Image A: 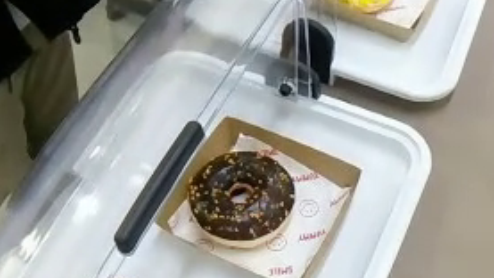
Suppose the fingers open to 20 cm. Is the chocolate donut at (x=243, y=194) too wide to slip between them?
no

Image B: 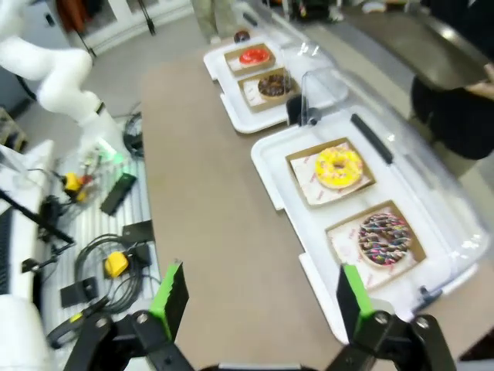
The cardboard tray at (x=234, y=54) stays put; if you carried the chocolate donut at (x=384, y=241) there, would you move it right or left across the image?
left

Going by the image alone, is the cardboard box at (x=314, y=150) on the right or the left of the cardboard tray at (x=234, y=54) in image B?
right

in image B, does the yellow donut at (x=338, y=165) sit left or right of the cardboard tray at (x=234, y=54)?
right

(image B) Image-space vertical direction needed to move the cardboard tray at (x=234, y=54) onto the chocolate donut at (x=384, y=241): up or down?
down

